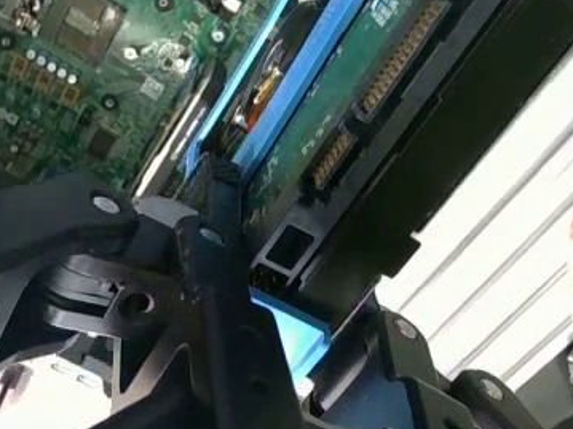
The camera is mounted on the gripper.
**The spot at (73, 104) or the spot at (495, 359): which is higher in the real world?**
The spot at (73, 104).

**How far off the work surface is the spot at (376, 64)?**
12.5 inches.

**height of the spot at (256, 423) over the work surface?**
14.7 inches.

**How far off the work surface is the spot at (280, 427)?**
14.7 inches.

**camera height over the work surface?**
16.9 inches.

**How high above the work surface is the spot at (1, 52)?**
0.9 inches.

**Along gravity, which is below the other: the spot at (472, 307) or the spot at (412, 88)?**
The spot at (472, 307).

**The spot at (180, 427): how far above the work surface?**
14.6 inches.

